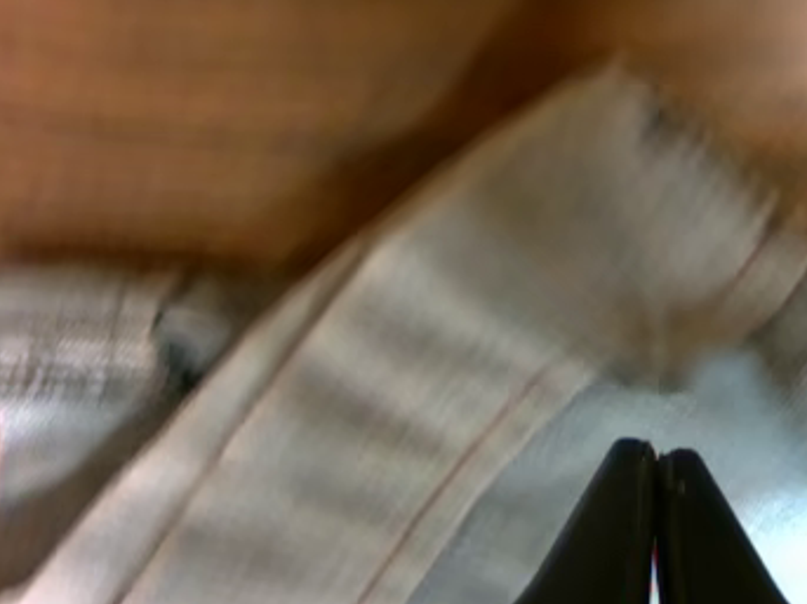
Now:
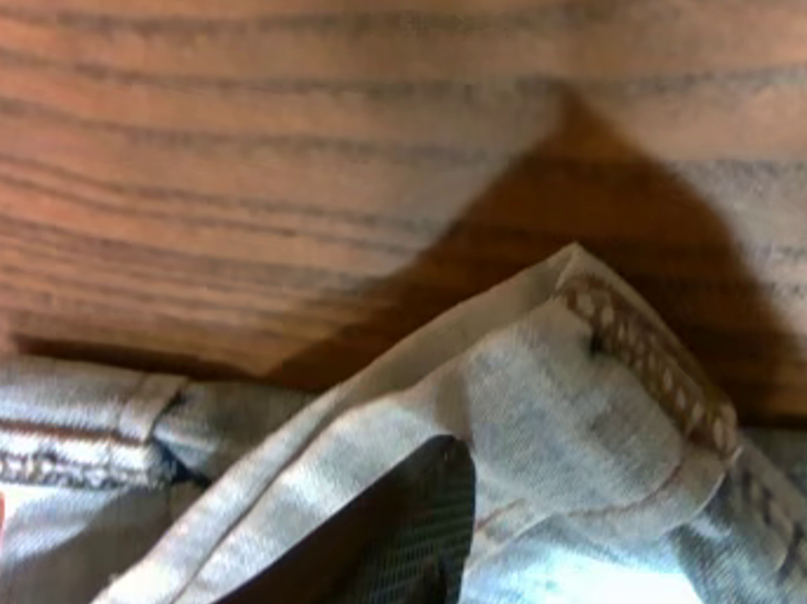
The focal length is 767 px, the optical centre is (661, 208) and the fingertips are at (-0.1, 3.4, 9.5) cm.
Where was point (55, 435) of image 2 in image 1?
[48, 338]
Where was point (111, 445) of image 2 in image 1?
[111, 342]
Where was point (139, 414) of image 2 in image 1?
[142, 304]
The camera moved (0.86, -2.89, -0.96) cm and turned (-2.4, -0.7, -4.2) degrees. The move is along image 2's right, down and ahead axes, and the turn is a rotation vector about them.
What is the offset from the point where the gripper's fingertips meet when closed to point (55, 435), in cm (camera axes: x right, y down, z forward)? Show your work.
Same point in image 1: (48, 338)
Lens distortion: small
Corrected for the turn = (48, 338) rotated by (2.4, 0.7, 4.2) degrees = (60, 260)
Parallax in y = 260 - 435 = -175 px
Pixels from centre = 260 - 208 = 52 px
Depth = (focal length * move down - pixels from centre * move ahead) / parallax = (767 * (-2.89) - 52 * (-0.96)) / (-175) = (-2216.63 - (-49.92)) / (-175) = -2166.71 / (-175) = 12.4 cm
Right of the camera = (x - centre x) * depth / focal length = (55 - 661) * 12.4 / 767 = -9.8 cm
Down from the camera = (y - centre y) * depth / focal length = (435 - 208) * 12.4 / 767 = 3.7 cm
From the fingertips = (right, down, depth) - fingertips = (-9.8, 3.7, 12.4) - (-0.1, 3.4, 9.5) = (-9.7, 0.3, 2.9) cm
If I closed now, would that point be between the fingertips? no
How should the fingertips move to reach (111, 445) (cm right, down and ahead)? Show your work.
Same point in image 1: (111, 342)
Lens distortion: small
Corrected for the turn = (111, 342) rotated by (2.4, 0.7, 4.2) degrees = (121, 269)
Parallax in y = 269 - 445 = -176 px
Pixels from centre = 269 - 208 = 61 px
Depth = (focal length * move down - pixels from centre * move ahead) / parallax = (767 * (-2.89) - 61 * (-0.96)) / (-176) = (-2216.63 - (-58.56)) / (-176) = -2158.07 / (-176) = 12.3 cm
Right of the camera = (x - centre x) * depth / focal length = (111 - 661) * 12.3 / 767 = -8.8 cm
Down from the camera = (y - centre y) * depth / focal length = (445 - 208) * 12.3 / 767 = 3.8 cm
From the fingertips = (right, down, depth) - fingertips = (-8.8, 3.8, 12.3) - (-0.1, 3.4, 9.5) = (-8.7, 0.4, 2.8) cm
If I closed now, would that point be between the fingertips? no
